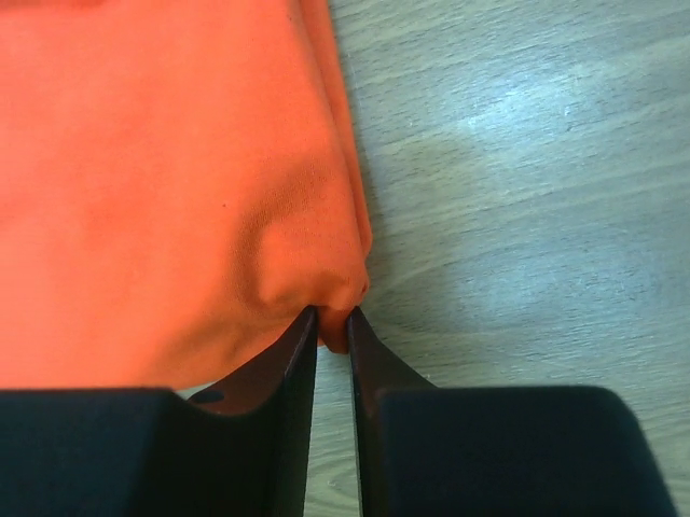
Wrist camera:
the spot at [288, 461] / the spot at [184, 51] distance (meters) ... 0.119
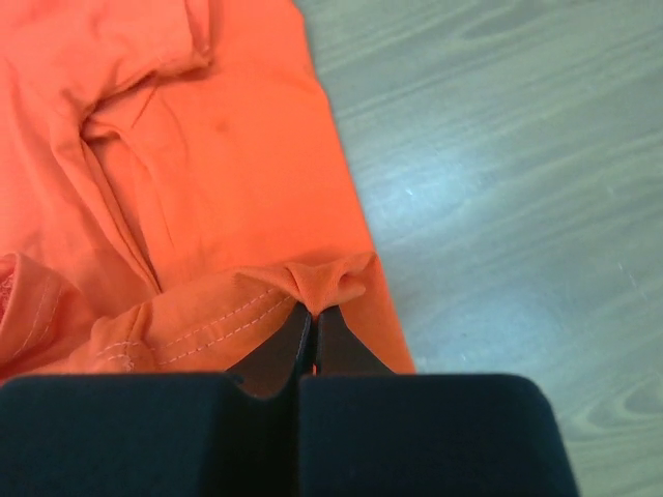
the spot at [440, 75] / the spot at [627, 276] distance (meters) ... 0.143
